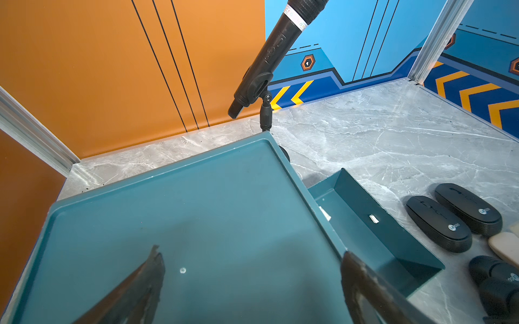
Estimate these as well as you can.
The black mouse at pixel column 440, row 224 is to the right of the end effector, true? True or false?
True.

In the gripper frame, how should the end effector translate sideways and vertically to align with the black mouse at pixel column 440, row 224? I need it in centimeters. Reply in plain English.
The gripper should go 32.0 cm right and 14.6 cm down.

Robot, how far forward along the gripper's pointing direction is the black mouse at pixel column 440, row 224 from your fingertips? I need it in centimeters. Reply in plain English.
Looks like 16.7 cm.

